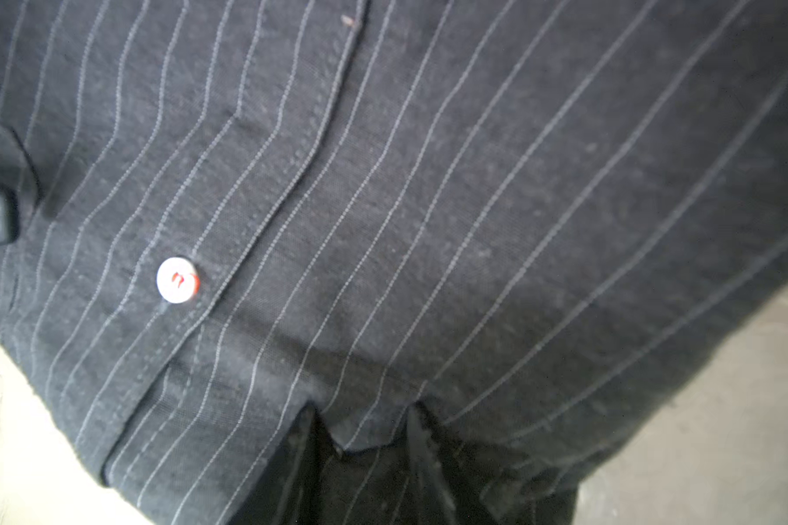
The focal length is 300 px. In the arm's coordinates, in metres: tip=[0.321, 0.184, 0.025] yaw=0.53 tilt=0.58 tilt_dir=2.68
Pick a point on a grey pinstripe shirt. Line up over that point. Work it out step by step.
Grey pinstripe shirt: pixel (468, 199)
Spot straight below the gripper: (359, 427)
Gap right in the picture ≈ 0.033 m
Gap up in the picture ≈ 0.066 m
Picture right, in the arm's axes = (cos(yaw), sin(yaw)) = (cos(0.53), sin(0.53)) = (0.863, 0.506)
Picture up, in the arm's axes = (-sin(yaw), cos(yaw)) = (-0.506, 0.863)
Move = gap right × picture right + gap up × picture up = 0.033 × (0.863, 0.506) + 0.066 × (-0.506, 0.863) = (-0.005, 0.074) m
New position = tip + move = (0.321, 0.184) + (-0.005, 0.074) = (0.316, 0.258) m
Length of the move = √((-0.005)² + 0.074²) = 0.074 m
Already lined up (within 0.02 m)? 0.074 ≥ 0.02, so no
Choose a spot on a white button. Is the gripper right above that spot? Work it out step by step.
White button: pixel (176, 272)
Spot straight below the gripper: (359, 427)
Gap right in the picture ≈ -0.060 m
Gap up in the picture ≈ 0.046 m
Picture right, in the arm's axes = (cos(yaw), sin(yaw)) = (cos(0.53), sin(0.53)) = (0.863, 0.506)
Picture up, in the arm's axes = (-sin(yaw), cos(yaw)) = (-0.506, 0.863)
Move = gap right × picture right + gap up × picture up = -0.060 × (0.863, 0.506) + 0.046 × (-0.506, 0.863) = (-0.075, 0.009) m
New position = tip + move = (0.321, 0.184) + (-0.075, 0.009) = (0.246, 0.193) m
Length of the move = √((-0.075)² + 0.009²) = 0.076 m
Lined up (within 0.02 m)? 0.076 ≥ 0.02, so no
